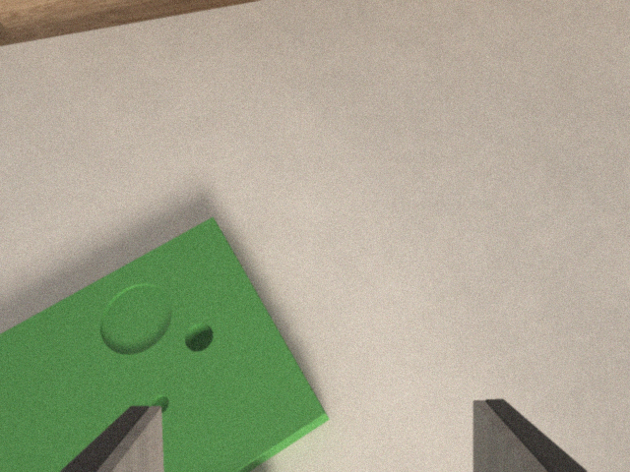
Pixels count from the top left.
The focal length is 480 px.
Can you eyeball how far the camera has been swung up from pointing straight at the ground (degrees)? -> 30
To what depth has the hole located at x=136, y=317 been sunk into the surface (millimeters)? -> 3
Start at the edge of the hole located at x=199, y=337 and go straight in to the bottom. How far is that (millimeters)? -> 14
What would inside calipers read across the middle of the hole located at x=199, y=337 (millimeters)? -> 19
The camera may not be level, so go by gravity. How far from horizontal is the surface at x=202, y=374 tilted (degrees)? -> 0
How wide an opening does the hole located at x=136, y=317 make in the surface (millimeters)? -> 49
